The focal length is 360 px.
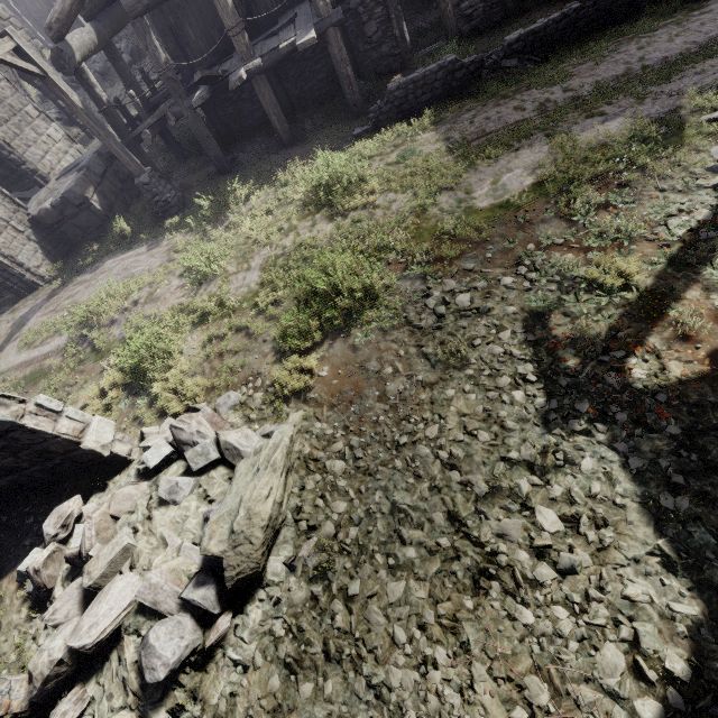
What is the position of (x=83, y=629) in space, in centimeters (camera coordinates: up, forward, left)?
(-311, 412, 316)

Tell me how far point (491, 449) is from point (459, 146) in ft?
21.4

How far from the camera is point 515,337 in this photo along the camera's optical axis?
505 cm

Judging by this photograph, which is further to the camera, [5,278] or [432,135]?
[5,278]

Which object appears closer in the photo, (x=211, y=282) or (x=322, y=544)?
(x=322, y=544)

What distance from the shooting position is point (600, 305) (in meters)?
4.76

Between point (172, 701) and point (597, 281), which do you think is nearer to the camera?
point (172, 701)

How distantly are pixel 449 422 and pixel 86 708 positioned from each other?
540 cm

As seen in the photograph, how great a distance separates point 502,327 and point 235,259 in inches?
246

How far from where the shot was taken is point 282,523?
15.0 ft

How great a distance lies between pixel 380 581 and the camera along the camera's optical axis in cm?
402

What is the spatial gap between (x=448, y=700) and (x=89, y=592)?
14.6 ft

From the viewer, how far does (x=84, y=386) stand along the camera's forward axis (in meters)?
7.89

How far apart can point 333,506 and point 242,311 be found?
4.59 metres

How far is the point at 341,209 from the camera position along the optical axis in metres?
8.04

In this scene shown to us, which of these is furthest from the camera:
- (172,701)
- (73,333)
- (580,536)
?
(73,333)

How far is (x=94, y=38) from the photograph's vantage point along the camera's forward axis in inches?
412

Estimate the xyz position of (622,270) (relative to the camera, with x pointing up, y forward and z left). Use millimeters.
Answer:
(1217, 4961, -3635)

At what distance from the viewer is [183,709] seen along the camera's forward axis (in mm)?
3986

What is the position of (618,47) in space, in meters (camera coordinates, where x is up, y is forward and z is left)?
(6.76, 7.80, -5.64)

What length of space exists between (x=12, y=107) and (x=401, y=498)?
1900 cm

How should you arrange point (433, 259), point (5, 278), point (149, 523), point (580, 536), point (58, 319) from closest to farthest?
point (580, 536)
point (149, 523)
point (433, 259)
point (58, 319)
point (5, 278)

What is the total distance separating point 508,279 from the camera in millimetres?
5609
